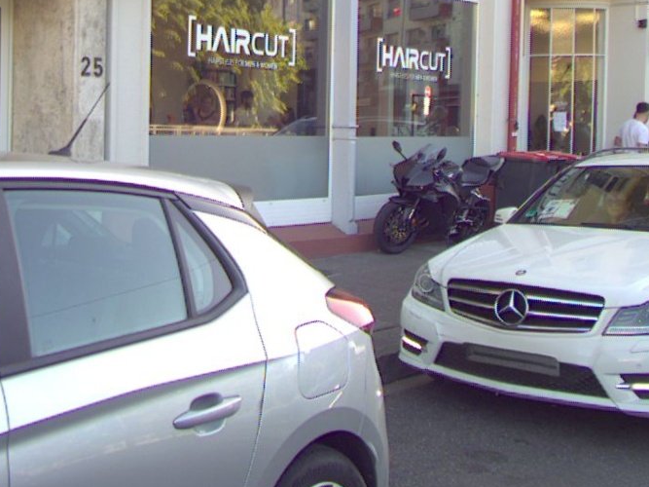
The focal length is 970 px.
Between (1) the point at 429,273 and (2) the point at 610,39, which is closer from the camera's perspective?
(1) the point at 429,273

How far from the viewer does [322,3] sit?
33.9 ft

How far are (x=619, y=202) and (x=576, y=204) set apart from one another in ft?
2.74

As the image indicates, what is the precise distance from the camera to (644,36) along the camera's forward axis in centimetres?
1627

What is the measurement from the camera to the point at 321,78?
10.4 meters

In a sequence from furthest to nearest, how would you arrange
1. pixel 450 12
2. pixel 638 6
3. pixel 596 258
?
pixel 638 6 → pixel 450 12 → pixel 596 258

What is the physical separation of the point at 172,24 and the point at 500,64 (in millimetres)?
5264

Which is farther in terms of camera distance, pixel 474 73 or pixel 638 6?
pixel 638 6

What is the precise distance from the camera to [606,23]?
16577mm

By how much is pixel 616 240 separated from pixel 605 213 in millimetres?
1699

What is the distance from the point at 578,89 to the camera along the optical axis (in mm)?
18230

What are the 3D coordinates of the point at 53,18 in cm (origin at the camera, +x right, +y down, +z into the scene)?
(-220, -174, 750)

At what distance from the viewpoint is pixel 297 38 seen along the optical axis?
9778 millimetres

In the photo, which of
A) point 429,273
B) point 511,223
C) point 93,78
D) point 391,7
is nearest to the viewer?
point 429,273

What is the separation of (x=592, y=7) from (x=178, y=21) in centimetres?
759

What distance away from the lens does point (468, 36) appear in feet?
41.7

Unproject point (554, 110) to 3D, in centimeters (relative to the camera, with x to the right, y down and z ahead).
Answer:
(355, -208, 1629)

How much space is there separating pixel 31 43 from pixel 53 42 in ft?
1.06

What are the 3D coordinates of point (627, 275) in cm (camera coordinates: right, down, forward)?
(149, 13, 536)

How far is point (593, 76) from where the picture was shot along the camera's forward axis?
17.9m

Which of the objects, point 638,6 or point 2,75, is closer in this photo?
point 2,75

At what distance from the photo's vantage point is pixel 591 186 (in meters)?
7.66

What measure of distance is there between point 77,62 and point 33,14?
684mm
